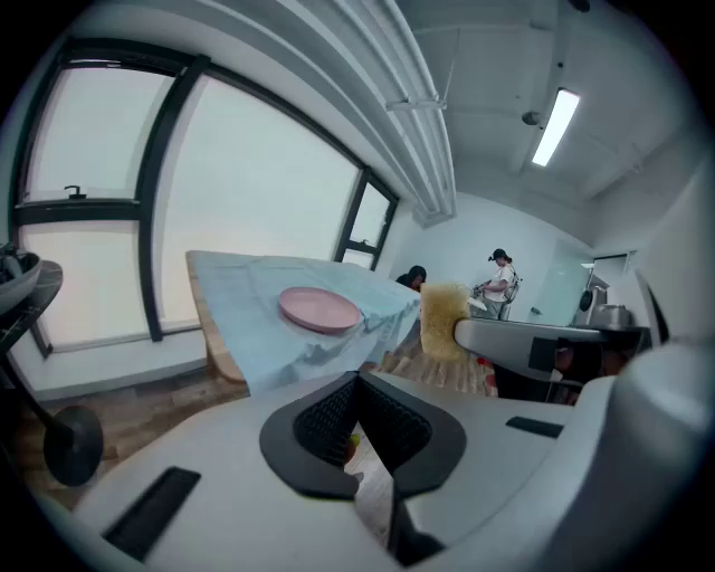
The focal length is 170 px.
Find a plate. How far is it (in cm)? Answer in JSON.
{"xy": [321, 311], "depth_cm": 50.6}
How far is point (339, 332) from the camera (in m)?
0.431
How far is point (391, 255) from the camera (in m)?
2.392
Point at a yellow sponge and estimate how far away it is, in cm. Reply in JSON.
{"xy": [445, 306], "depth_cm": 12.9}
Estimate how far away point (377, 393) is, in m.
0.083
